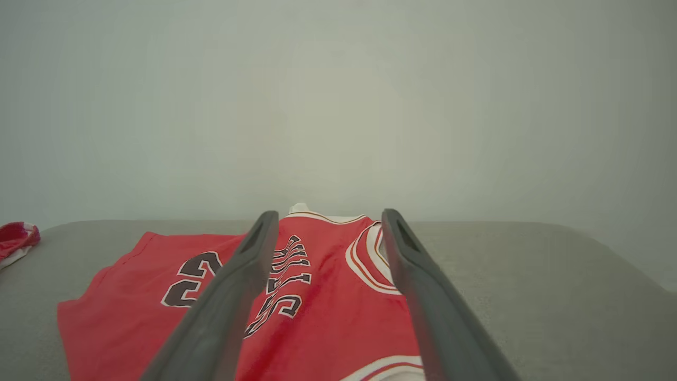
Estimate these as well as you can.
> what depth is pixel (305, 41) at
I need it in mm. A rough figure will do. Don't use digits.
four hundred ninety millimetres
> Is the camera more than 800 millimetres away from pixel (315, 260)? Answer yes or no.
no
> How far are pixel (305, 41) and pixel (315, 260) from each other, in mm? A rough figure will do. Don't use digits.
four hundred twenty-five millimetres
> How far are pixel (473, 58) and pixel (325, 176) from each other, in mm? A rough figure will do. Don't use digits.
three hundred sixty-six millimetres
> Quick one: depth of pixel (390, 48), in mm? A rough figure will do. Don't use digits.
four hundred eighty millimetres
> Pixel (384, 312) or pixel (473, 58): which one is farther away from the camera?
pixel (473, 58)
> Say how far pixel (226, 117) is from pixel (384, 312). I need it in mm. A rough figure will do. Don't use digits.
five hundred twenty-four millimetres
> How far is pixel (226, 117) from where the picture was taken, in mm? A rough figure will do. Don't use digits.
five hundred sixty millimetres
